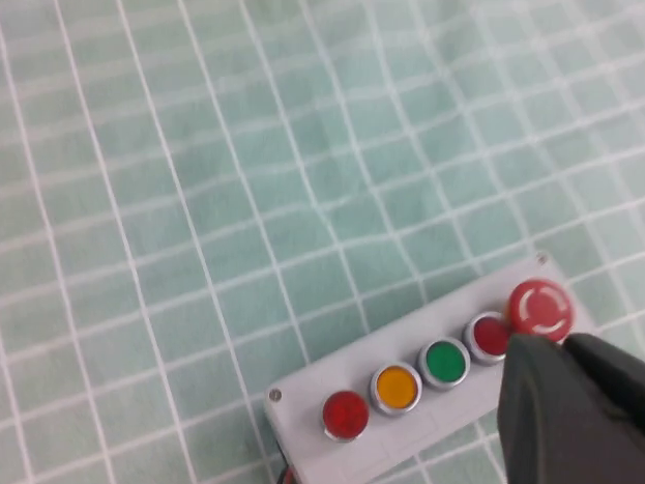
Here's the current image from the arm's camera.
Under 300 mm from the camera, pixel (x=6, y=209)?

no

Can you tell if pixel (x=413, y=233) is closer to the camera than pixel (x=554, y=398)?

no

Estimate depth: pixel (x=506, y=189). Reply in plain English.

Pixel (x=506, y=189) sits 500 mm from the camera.

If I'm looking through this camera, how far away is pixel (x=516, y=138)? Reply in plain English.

The camera sees pixel (x=516, y=138) at a depth of 519 mm.

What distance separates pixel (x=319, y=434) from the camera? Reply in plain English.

Pixel (x=319, y=434) appears at a camera distance of 360 mm.

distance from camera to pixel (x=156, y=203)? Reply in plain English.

The camera is separated from pixel (x=156, y=203) by 474 mm.

